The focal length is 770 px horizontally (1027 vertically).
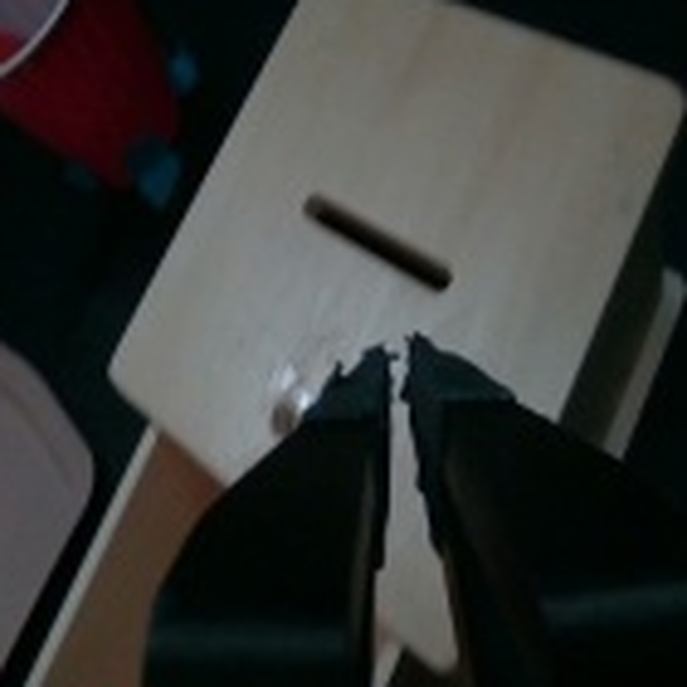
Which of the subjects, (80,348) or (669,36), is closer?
(669,36)

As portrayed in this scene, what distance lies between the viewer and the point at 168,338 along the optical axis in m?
0.270

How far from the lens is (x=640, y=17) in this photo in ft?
1.162

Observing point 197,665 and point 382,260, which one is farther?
point 382,260

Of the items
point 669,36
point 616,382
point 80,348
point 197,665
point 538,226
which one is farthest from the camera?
point 80,348

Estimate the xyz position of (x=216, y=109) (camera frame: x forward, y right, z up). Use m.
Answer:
(0.450, -0.075, 0.104)

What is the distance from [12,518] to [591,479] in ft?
1.259

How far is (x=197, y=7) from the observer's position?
487 millimetres

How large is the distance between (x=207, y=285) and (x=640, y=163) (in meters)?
0.146

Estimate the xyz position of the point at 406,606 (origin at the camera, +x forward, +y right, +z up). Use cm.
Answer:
(21.2, 1.7, -5.4)

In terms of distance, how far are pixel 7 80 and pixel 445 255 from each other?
239mm

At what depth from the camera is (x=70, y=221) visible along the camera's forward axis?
471mm

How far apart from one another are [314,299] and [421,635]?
87 mm

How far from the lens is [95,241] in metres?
0.456

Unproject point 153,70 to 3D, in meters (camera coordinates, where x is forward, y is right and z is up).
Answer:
(0.422, -0.105, 0.114)

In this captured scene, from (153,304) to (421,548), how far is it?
122 mm

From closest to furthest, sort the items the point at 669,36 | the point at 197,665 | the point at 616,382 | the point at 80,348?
the point at 197,665, the point at 616,382, the point at 669,36, the point at 80,348

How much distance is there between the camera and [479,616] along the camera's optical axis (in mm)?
115

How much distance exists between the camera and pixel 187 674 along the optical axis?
0.240 ft

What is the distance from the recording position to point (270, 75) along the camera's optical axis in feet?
0.942

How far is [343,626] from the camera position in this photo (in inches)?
2.91

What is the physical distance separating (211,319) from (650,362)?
170mm

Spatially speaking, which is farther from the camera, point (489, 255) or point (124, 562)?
point (124, 562)
